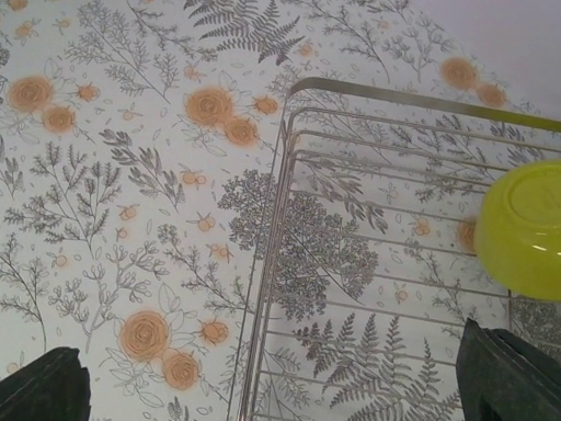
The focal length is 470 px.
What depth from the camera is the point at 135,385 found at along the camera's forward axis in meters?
0.362

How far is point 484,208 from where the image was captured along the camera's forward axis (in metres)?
0.369

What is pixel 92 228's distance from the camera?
0.402 metres

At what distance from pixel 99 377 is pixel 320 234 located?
0.710ft

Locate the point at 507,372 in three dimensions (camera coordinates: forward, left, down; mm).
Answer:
(80, -38, 27)

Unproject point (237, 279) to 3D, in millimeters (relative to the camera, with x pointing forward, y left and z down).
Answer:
(400, 37, 58)

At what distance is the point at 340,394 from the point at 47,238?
27.6 cm

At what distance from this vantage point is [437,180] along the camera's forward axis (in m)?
0.453

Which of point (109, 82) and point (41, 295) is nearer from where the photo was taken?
point (41, 295)

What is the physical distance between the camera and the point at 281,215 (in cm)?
42.3

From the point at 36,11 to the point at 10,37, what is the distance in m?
0.040

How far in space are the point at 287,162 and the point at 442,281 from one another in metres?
0.173

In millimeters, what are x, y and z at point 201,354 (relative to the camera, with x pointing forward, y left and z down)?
(375, 64, 115)

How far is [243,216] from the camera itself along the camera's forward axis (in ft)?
1.379

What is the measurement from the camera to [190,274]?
0.397 metres

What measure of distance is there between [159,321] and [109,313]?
4.2 cm

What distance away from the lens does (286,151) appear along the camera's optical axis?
1.448 feet

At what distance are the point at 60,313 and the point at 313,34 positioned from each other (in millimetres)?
367

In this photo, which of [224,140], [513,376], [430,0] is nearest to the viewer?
[513,376]

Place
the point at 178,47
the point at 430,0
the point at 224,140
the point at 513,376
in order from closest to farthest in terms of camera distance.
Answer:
the point at 513,376 → the point at 224,140 → the point at 178,47 → the point at 430,0

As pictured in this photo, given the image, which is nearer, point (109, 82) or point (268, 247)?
point (268, 247)

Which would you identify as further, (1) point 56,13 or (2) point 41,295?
(1) point 56,13

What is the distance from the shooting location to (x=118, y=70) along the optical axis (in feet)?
1.509
